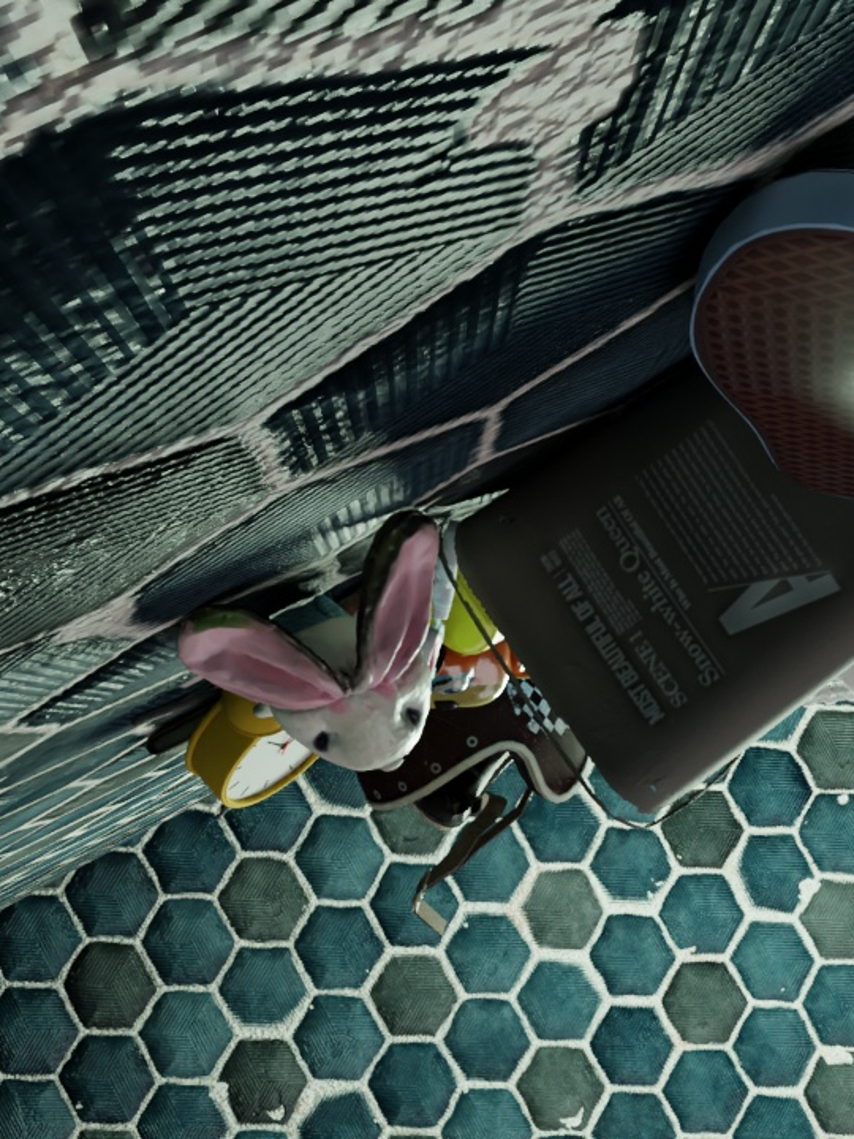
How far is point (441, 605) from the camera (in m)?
0.830
